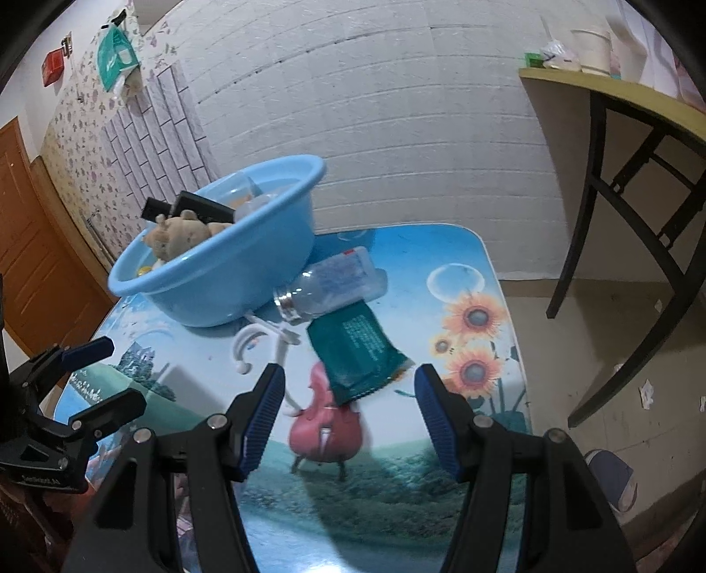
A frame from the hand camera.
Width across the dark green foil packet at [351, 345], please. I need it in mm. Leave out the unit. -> 46
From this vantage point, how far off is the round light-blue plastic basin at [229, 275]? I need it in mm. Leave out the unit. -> 188
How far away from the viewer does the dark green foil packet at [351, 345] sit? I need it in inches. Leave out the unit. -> 7.1
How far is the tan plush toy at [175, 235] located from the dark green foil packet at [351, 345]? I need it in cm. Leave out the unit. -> 17.7
